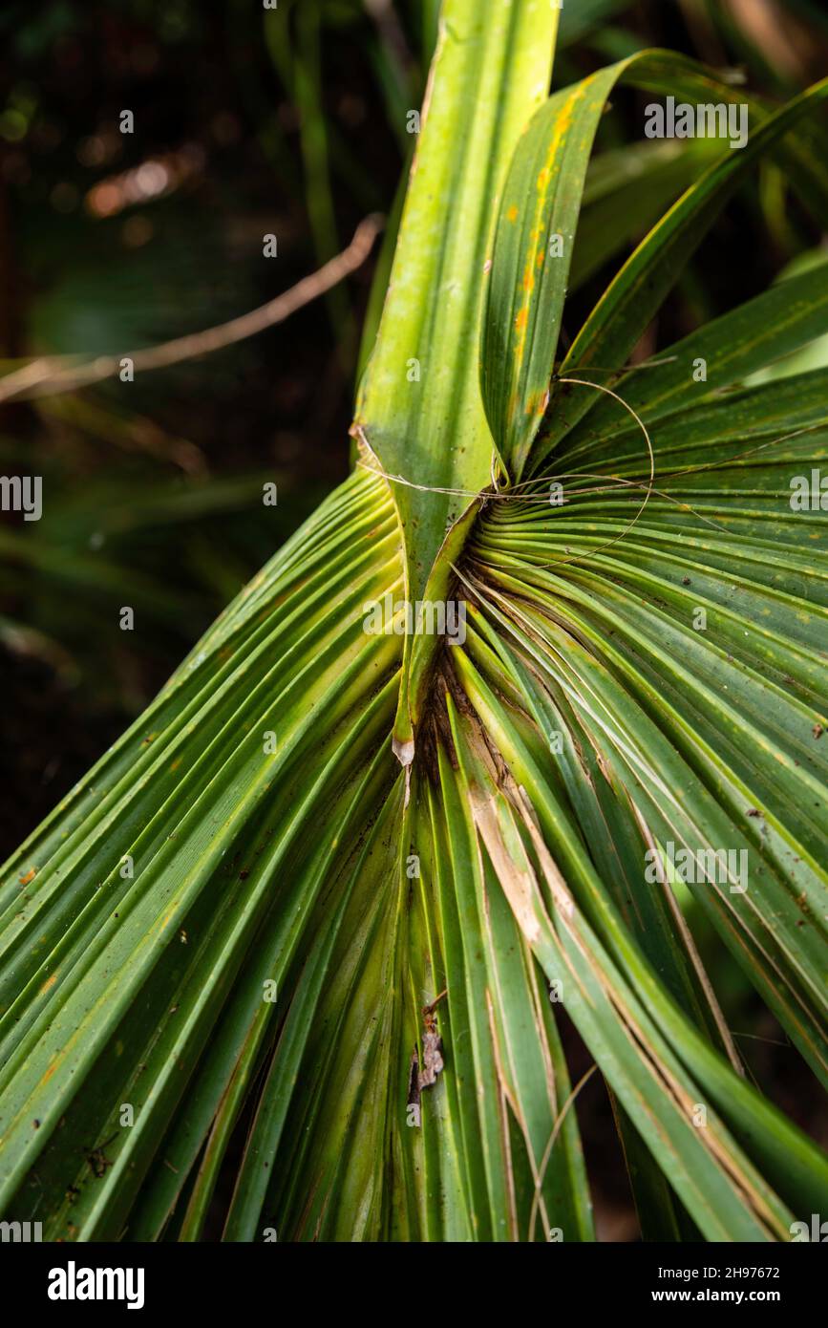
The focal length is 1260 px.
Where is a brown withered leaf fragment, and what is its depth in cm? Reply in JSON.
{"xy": [430, 1047], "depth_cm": 42.7}
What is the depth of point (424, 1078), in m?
0.426
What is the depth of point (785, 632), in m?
0.450
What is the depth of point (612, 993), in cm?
38.8
